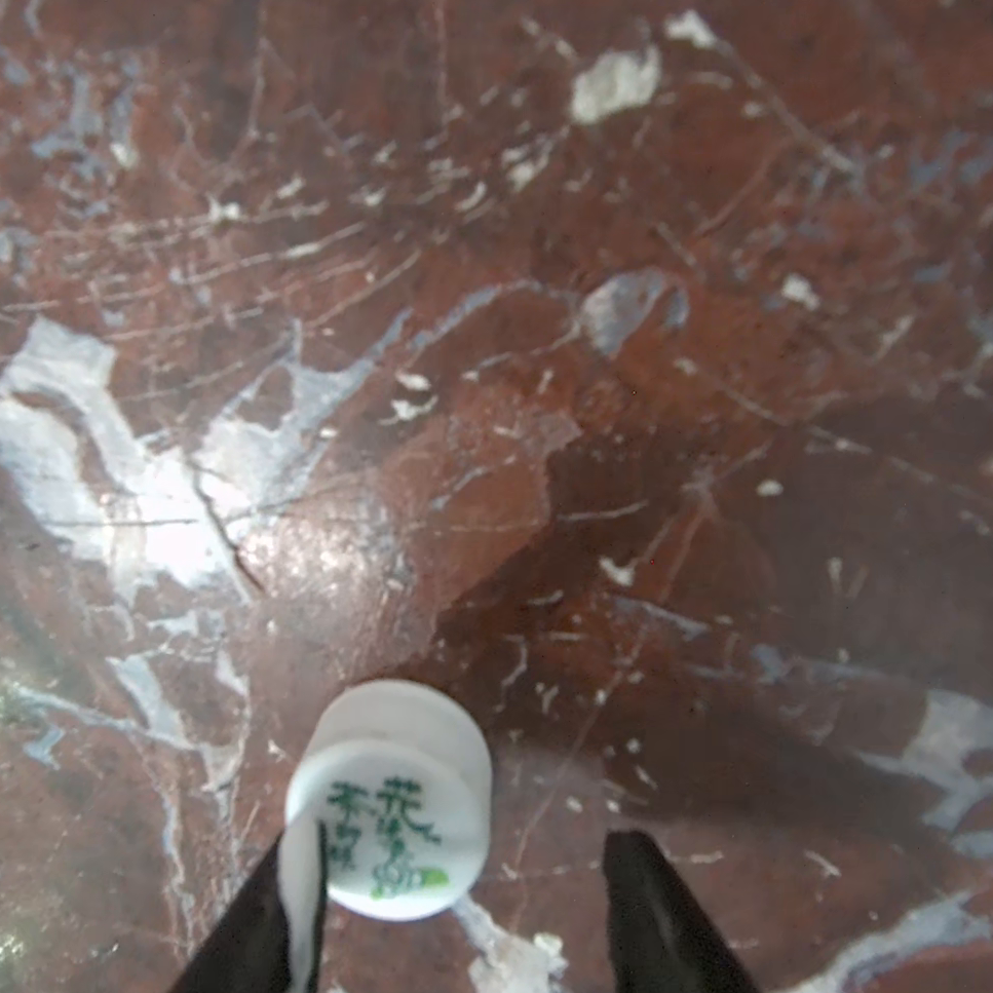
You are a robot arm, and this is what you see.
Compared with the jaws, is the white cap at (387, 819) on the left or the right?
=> left
